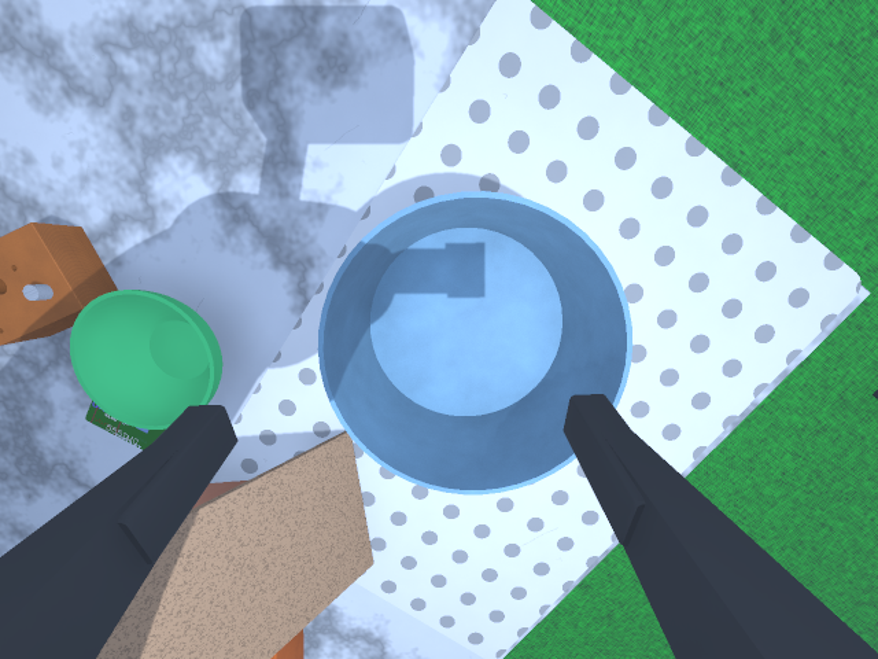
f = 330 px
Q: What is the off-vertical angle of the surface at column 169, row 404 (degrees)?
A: ~40 degrees.
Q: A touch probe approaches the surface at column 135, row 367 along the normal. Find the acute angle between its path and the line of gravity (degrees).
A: ~40 degrees.
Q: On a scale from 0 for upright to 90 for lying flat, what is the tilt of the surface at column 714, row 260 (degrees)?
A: ~90 degrees.
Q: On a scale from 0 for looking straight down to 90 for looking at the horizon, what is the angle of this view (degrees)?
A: ~12 degrees.
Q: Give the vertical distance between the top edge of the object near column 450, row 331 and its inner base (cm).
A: ~9.0 cm.
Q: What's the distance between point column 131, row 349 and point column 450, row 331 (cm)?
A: ~28.3 cm.
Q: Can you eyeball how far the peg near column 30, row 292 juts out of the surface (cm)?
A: ~0.9 cm.
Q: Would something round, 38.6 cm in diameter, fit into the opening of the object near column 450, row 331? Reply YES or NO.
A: NO.
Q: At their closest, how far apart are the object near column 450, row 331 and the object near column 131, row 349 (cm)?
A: ~11.1 cm.
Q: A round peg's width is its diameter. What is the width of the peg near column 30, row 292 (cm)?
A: ~1.2 cm.
